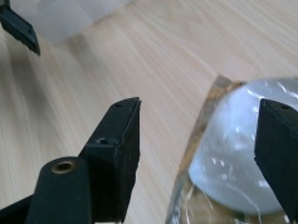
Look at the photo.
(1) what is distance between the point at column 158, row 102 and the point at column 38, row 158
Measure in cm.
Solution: 12.1
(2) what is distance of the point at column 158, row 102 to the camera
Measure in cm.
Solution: 24.5
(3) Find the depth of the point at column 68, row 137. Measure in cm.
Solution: 25.9
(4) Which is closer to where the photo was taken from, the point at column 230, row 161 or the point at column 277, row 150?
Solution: point at column 277, row 150
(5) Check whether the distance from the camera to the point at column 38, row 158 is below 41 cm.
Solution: yes
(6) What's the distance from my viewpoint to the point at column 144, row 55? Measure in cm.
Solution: 28.1
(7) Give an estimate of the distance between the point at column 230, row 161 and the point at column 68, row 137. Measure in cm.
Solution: 15.8
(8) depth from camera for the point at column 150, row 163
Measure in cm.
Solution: 21.8
